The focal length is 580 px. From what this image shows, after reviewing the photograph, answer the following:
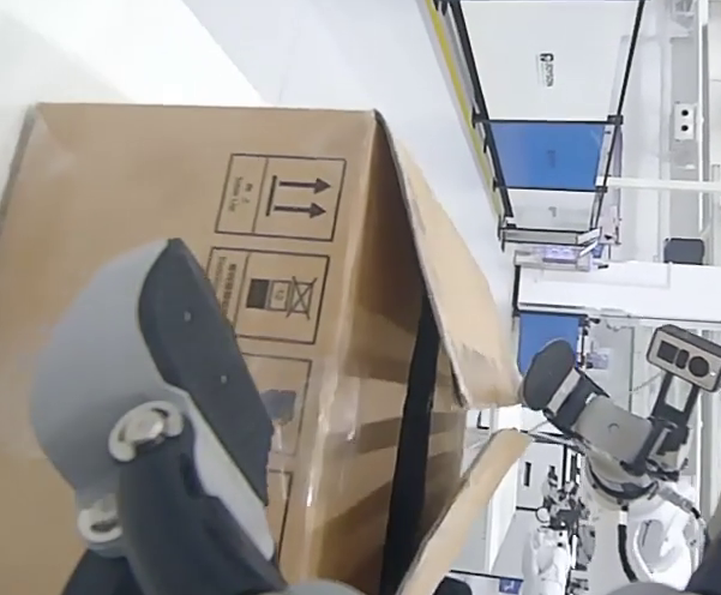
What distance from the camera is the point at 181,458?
8.0 cm

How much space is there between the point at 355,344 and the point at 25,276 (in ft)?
0.463

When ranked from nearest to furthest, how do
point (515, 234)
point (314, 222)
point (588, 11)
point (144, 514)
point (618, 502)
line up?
point (144, 514), point (314, 222), point (618, 502), point (588, 11), point (515, 234)

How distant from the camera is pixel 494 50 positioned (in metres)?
3.314

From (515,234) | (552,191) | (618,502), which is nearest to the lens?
(618,502)

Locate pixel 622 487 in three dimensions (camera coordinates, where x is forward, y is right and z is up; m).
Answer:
(0.466, 0.221, -0.165)

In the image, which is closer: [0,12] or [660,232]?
[0,12]

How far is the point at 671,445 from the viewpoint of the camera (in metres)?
0.418

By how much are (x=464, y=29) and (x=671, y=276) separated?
4231 millimetres

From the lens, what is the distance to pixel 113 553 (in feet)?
0.284

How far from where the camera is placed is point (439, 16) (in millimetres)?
3058

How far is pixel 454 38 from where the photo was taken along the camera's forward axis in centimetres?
330.7

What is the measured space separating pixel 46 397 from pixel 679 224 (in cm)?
756.8

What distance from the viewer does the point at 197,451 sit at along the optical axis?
8.2 centimetres

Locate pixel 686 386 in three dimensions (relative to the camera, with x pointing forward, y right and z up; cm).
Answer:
(45.4, 27.7, -7.9)

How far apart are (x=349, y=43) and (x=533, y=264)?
4923mm

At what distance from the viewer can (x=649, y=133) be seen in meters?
6.436

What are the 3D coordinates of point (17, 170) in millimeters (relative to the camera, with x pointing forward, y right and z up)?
(276, -148, 56)

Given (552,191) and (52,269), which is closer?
(52,269)

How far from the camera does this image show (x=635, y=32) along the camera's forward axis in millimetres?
2894

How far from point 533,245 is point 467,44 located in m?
3.467

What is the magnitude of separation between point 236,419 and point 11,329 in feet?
0.639

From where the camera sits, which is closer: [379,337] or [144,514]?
[144,514]
